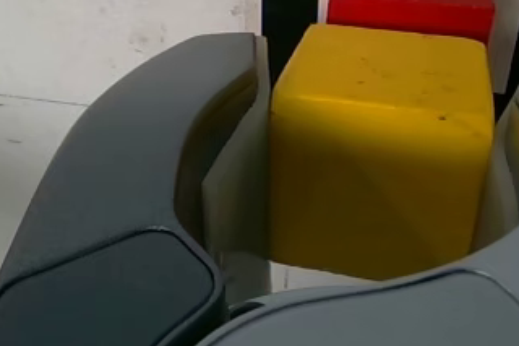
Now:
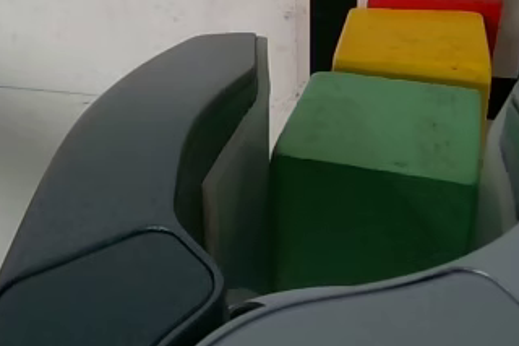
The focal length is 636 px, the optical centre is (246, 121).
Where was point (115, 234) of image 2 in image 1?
on the gripper
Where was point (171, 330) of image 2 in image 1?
on the gripper
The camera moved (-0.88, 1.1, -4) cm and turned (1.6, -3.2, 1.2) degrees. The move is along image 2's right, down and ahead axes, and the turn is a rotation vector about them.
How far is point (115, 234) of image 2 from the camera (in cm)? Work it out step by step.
In image 1: it moves with the camera, so can't triangulate
Depth by eye ≈ 7.6 cm
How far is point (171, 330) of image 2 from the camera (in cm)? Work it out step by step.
In image 1: it moves with the camera, so can't triangulate
Depth by eye ≈ 6.5 cm
